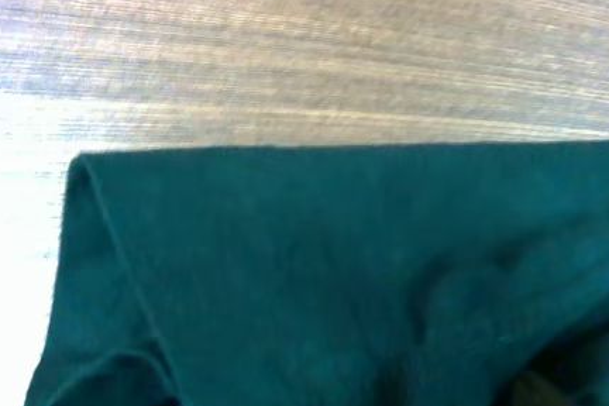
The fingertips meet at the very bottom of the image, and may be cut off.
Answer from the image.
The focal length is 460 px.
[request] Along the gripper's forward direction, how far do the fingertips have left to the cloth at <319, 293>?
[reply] 0.042 metres in the pointing direction.
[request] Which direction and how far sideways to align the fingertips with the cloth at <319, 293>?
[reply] 0.015 metres to the left to line up with the cloth at <319, 293>.
